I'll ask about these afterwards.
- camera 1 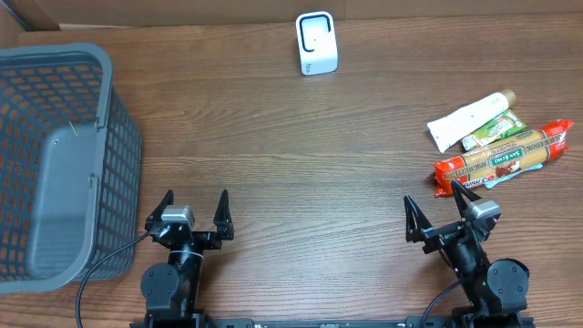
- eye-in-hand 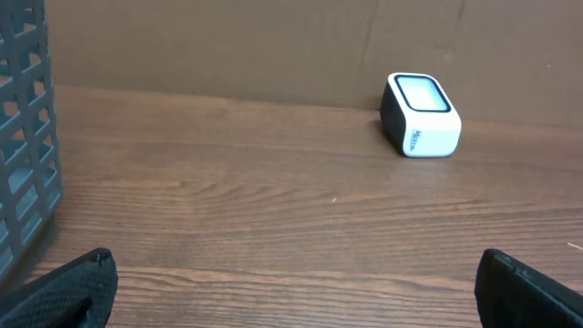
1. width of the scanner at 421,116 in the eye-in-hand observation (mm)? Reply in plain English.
Edge to edge, the scanner at 421,116 in the eye-in-hand observation spans 116 millimeters.
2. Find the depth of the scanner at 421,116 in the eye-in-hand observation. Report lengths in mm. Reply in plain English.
The z-distance from the camera to the scanner at 421,116 in the eye-in-hand observation is 482 millimeters.
